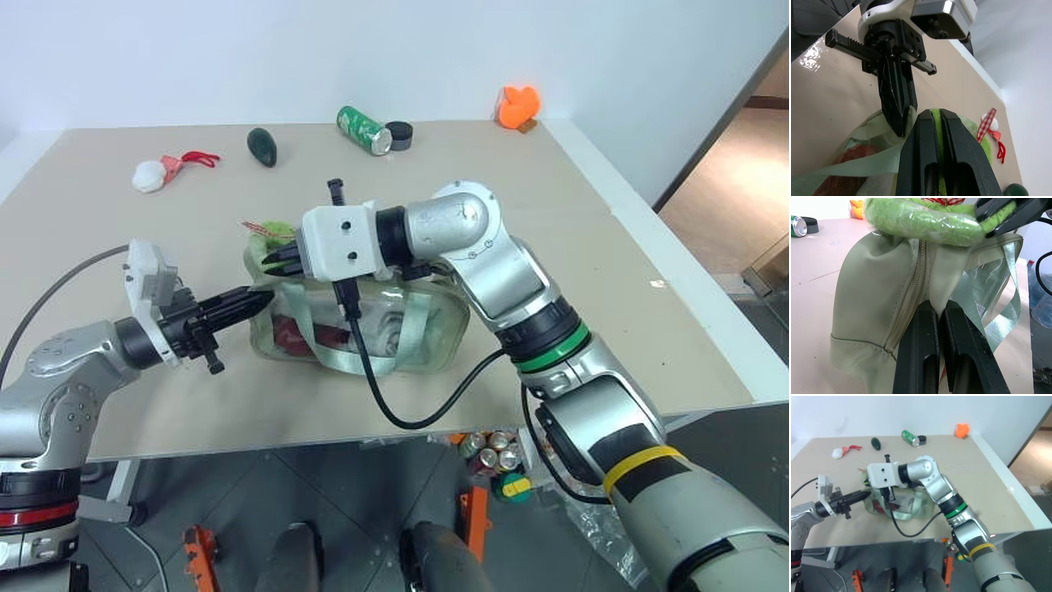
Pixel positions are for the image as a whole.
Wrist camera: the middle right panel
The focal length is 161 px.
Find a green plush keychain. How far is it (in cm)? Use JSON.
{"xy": [921, 219], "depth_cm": 6.5}
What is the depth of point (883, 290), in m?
0.10
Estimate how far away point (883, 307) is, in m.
0.10
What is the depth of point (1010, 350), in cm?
22.7
